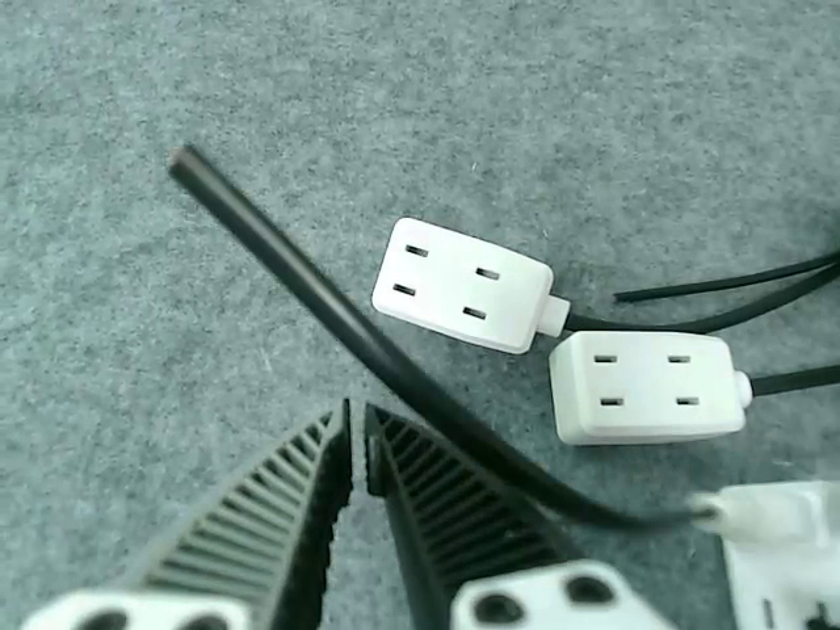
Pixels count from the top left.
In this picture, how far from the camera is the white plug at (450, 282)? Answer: about 172mm
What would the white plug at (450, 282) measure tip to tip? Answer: about 56mm
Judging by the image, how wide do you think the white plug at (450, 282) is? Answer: about 29mm
